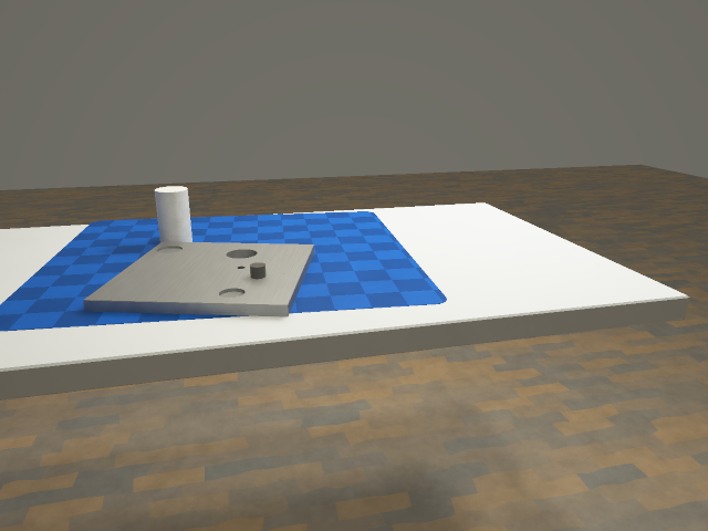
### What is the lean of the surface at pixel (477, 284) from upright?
Approximately 90 degrees

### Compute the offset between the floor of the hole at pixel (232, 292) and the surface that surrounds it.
Approximately 4 millimetres

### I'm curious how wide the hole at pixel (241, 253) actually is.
Approximately 39 millimetres

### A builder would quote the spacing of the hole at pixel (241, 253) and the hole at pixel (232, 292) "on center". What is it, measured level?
Approximately 139 millimetres

